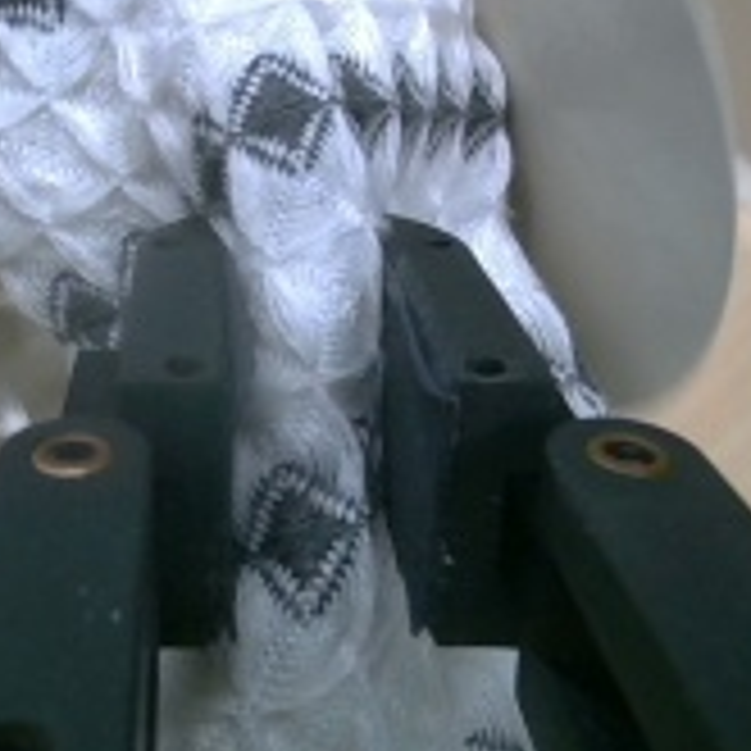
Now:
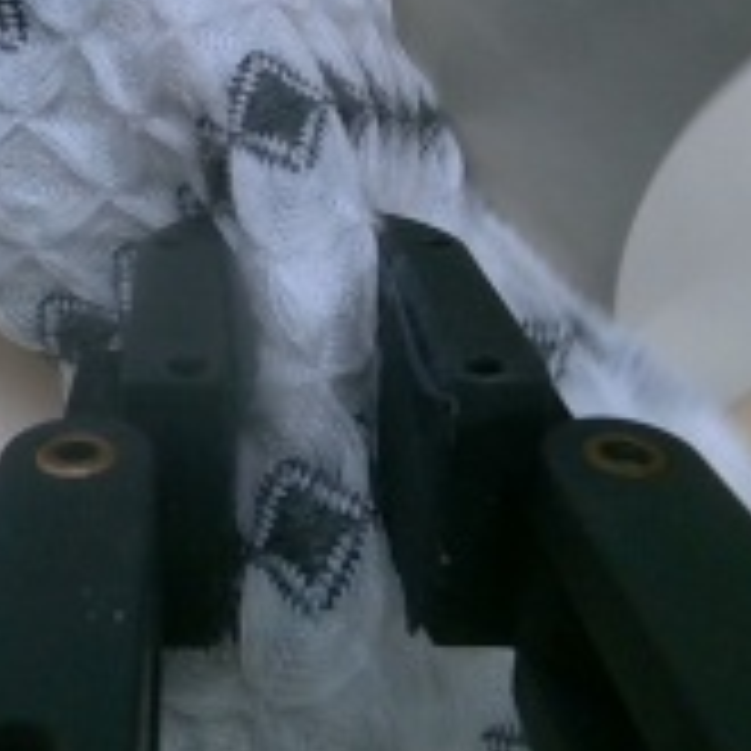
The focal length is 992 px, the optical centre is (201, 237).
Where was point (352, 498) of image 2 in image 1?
moved
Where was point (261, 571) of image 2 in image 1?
moved
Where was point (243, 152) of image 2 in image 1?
moved
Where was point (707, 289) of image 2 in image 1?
hidden
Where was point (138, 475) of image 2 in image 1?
on the gripper
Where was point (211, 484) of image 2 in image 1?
on the gripper
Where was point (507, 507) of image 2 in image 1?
on the gripper
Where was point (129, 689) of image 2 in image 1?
on the gripper
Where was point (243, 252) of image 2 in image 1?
moved
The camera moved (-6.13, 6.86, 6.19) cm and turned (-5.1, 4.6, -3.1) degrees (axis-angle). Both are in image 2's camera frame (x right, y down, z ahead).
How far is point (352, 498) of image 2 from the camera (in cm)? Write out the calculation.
Match in image 1: it moved, so can't triangulate
Estimated depth ≈ 8.8 cm
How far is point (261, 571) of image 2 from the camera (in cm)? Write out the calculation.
Match in image 1: it moved, so can't triangulate
Estimated depth ≈ 8.5 cm
